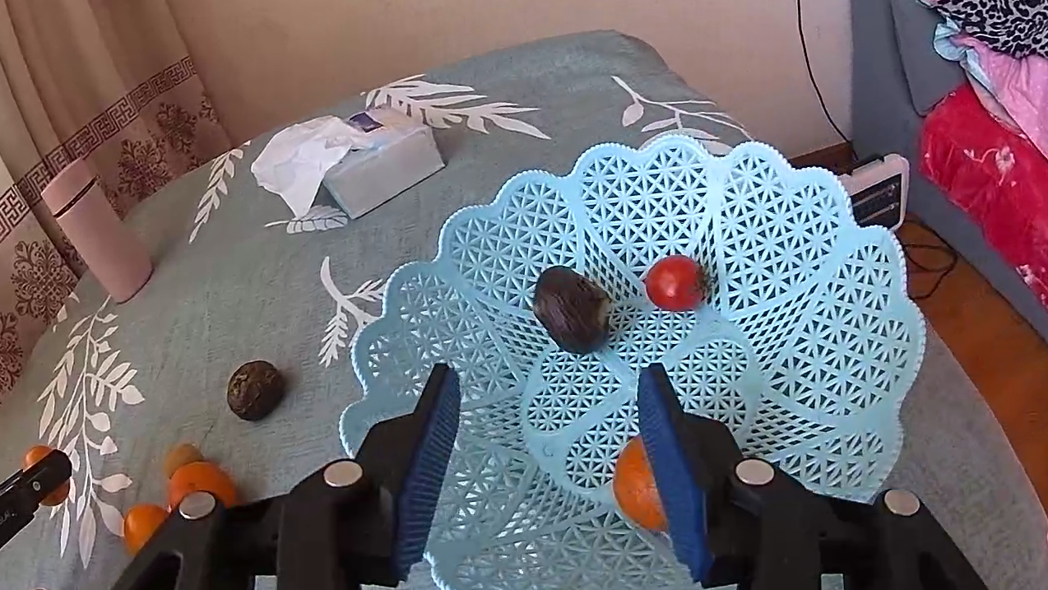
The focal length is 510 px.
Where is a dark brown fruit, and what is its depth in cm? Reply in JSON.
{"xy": [570, 304], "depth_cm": 22.4}
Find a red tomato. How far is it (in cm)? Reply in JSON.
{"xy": [674, 285], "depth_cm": 21.9}
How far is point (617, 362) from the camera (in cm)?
22.0
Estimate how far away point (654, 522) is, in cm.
14.2
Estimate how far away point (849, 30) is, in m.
1.186
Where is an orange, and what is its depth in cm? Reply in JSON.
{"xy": [633, 482], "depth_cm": 14.7}
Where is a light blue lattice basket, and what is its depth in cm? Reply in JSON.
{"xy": [803, 349], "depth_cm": 18.1}
